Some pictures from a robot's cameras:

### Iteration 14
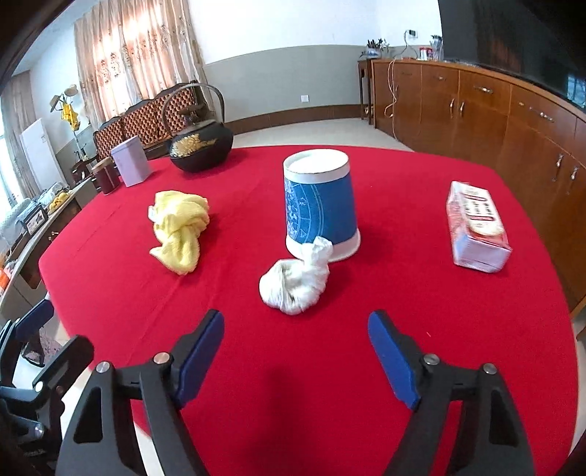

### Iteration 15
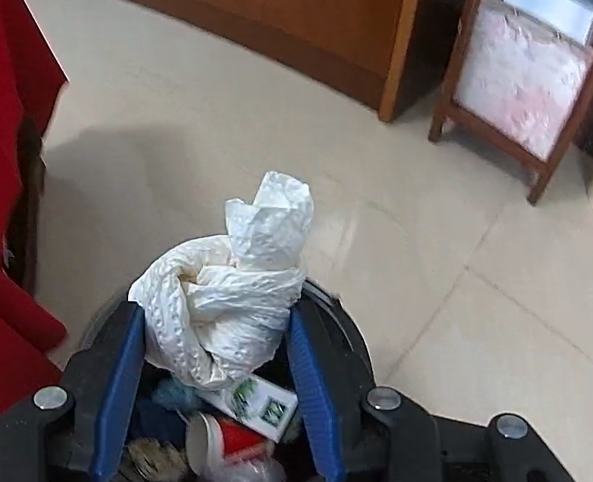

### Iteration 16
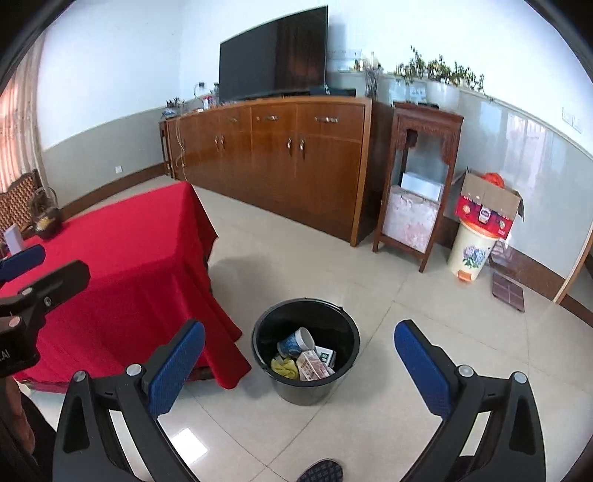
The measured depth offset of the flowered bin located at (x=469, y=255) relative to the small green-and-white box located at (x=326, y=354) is 35.5 cm.
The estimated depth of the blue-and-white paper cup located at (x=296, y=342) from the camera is 56.5 cm.
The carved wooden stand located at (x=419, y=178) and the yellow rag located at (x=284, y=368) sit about 107.0 cm from each other.
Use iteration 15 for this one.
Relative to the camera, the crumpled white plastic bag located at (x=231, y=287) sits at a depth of 11.1 cm.
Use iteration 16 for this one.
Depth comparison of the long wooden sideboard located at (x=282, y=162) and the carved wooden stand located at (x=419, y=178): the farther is the long wooden sideboard.
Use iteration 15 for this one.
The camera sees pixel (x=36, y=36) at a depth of 58.3 cm.
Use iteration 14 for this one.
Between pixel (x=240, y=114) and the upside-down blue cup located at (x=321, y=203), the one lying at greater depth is pixel (x=240, y=114).
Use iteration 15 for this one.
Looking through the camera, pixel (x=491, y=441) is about 7.5 cm away.
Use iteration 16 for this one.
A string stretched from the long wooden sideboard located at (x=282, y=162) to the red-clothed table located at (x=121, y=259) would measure 109.6 cm.
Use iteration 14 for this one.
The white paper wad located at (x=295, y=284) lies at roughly 16.0 cm from the camera.
